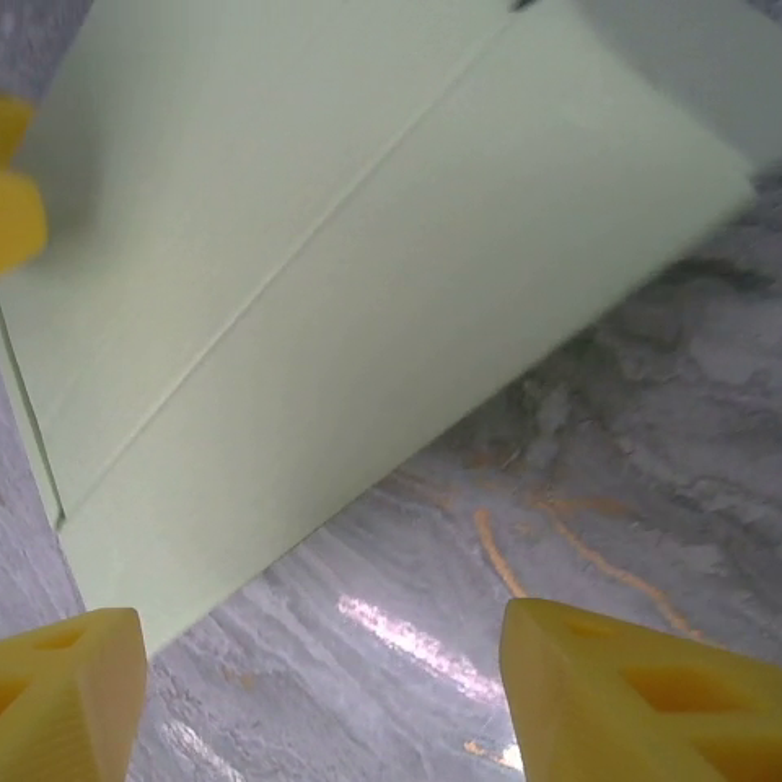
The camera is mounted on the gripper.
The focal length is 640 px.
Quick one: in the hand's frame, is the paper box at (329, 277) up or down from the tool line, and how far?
up: 43 mm
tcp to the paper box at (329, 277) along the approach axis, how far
approx. 36 mm
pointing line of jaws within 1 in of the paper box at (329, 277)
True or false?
false
